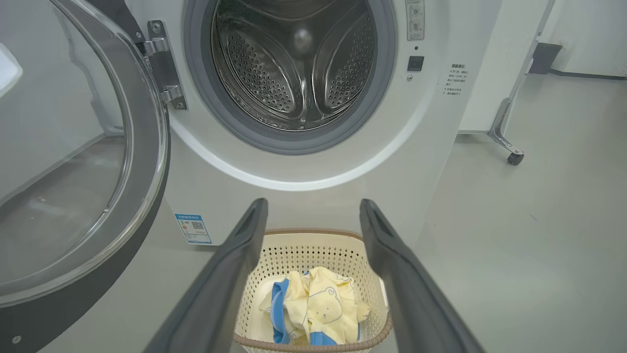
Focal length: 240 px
Q: Which is further off, point column 125, row 194 or point column 561, row 234?
A: Point column 561, row 234
Q: How much more distant from the viewpoint is point column 518, row 81 than point column 240, row 200 (centimetres)?
A: 46.0cm
Q: Depth reading at point column 200, row 185 (centimetres)?
A: 50.2cm
Q: Please report the distance between the lens and point column 343, row 259. [centimetres]
A: 54.2cm
Q: Range to point column 329, row 187 (centimetres)?
A: 48.9cm
Q: Distance from point column 329, row 187 to point column 200, row 185 (centimetres)?
A: 26.7cm
Q: Estimate the true distance between point column 561, row 234 and point column 518, row 81. [centimetres]
A: 65.7cm
